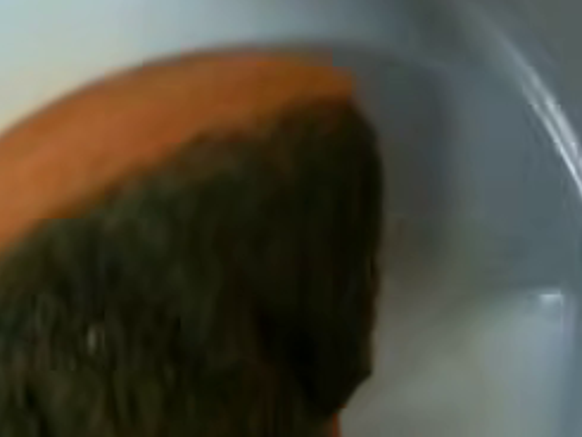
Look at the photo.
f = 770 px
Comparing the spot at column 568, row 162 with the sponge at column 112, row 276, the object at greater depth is the spot at column 568, row 162.
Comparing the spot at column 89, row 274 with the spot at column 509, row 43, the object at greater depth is the spot at column 509, row 43.
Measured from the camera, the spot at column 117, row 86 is 0.084 m away.
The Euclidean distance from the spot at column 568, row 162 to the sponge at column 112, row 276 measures 0.064 m.
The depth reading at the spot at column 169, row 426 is 0.080 m.
